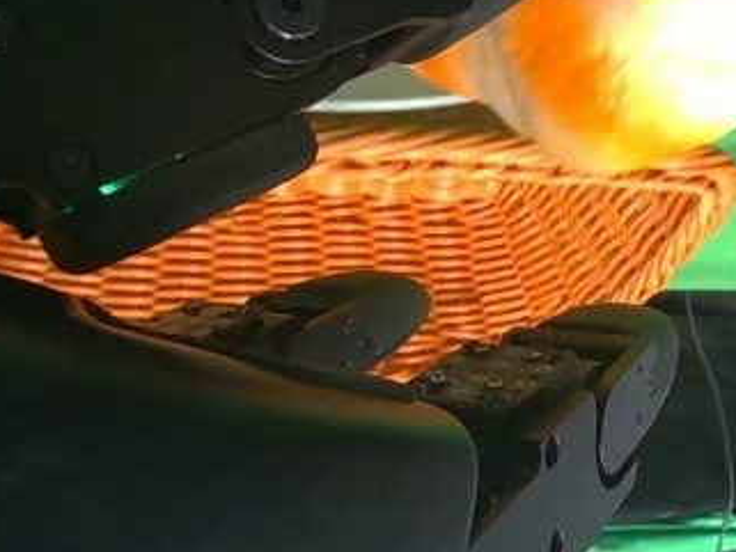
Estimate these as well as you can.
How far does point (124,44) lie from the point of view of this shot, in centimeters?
7.6 cm.
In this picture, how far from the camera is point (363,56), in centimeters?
8.9 cm.
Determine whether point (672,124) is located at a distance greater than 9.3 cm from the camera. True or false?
True.
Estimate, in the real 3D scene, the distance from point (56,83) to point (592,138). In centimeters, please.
9.8 cm.
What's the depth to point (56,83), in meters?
0.074 m.
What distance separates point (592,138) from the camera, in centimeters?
14.9 cm.
